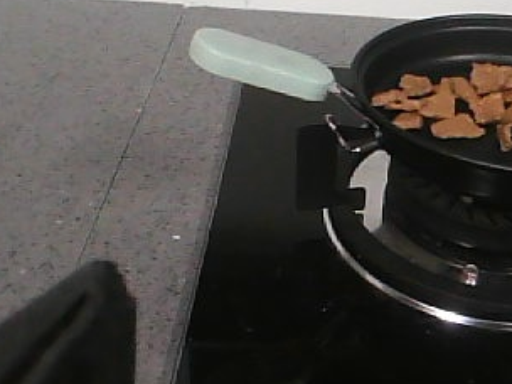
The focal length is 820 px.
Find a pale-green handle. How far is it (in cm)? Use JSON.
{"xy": [238, 58], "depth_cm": 34.6}
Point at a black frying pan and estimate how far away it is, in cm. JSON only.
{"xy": [440, 46], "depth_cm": 46.7}
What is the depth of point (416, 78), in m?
0.446
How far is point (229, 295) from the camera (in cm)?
38.9
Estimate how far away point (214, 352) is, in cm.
35.9
